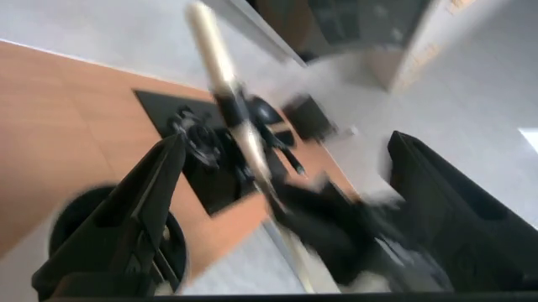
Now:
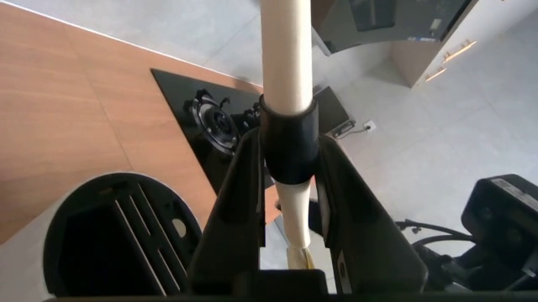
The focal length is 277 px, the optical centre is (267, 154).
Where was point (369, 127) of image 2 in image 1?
[353, 133]
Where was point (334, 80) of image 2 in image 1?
[315, 90]
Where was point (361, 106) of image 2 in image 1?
[343, 112]
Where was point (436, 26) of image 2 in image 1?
[398, 36]
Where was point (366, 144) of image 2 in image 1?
[350, 148]
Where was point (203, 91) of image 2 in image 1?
[184, 108]
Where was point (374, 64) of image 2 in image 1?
[351, 71]
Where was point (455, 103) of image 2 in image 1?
[429, 104]
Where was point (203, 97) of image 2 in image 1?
[184, 113]
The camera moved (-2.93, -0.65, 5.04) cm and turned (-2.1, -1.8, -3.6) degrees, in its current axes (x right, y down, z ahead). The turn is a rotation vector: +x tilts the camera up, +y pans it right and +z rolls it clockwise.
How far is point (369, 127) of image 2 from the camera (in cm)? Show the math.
Same point in image 1: (353, 133)
Lens distortion: small
With the camera's turn undone = (353, 133) rotated by (2.1, 1.8, 3.6) degrees = (364, 128)
Parallax in x = 364 - 369 = -5 px, too small to triangulate
Depth ≈ 197.3 cm
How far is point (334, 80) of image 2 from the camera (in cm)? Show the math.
Same point in image 1: (315, 90)
Lens distortion: small
With the camera's turn undone = (315, 90) rotated by (2.1, 1.8, 3.6) degrees = (329, 82)
Parallax in x = 329 - 334 = -5 px, too small to triangulate
Depth ≈ 181.4 cm
